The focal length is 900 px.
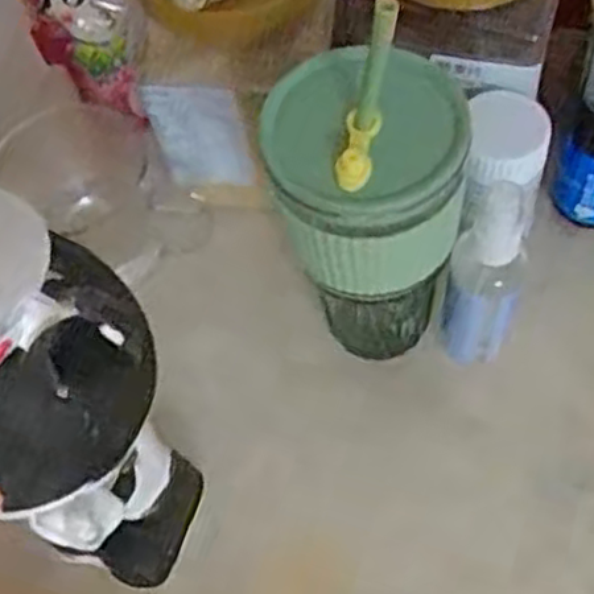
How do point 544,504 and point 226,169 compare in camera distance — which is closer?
point 544,504

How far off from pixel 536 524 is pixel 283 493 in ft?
0.42

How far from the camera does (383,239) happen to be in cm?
36.8

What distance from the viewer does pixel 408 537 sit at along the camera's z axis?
443 mm

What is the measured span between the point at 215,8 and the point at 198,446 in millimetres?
221

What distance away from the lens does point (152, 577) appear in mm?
451

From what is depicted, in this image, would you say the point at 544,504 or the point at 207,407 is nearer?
the point at 544,504

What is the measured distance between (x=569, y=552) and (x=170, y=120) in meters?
0.30

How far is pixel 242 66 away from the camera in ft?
1.47

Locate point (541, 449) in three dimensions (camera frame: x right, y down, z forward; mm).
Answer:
(124, 77, 450)

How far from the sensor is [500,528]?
0.44m

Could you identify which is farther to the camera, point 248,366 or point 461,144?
point 248,366

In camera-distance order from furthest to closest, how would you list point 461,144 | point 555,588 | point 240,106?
point 240,106 > point 555,588 > point 461,144

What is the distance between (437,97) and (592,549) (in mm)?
227

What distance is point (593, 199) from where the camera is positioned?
1.655ft

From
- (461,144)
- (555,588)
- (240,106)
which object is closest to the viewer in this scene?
(461,144)

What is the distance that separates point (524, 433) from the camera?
45.6cm

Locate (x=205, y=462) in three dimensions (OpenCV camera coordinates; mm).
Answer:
(-47, 86, 472)

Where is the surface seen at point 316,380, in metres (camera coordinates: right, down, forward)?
(0.011, 0.046, 0.490)

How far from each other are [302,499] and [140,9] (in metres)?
0.26

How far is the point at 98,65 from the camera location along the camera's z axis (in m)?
0.54

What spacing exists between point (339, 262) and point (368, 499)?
5.35 inches

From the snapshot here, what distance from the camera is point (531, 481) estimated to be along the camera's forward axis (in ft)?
1.45
